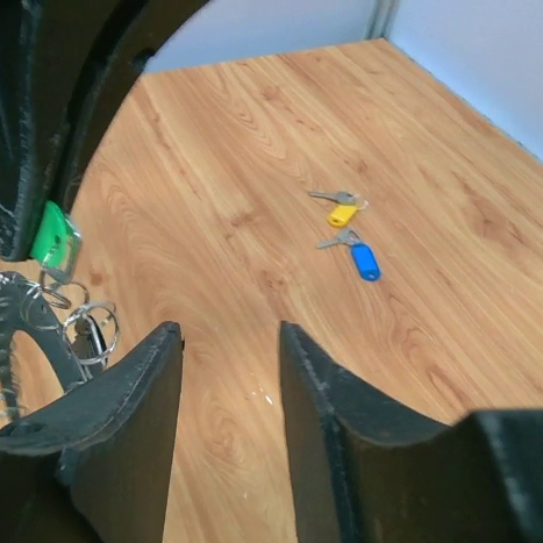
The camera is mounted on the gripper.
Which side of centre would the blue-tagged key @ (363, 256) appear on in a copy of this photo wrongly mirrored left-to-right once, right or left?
left
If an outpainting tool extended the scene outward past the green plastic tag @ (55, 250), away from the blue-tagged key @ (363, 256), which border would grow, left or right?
left
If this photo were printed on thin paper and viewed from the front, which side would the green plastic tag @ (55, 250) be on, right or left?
left
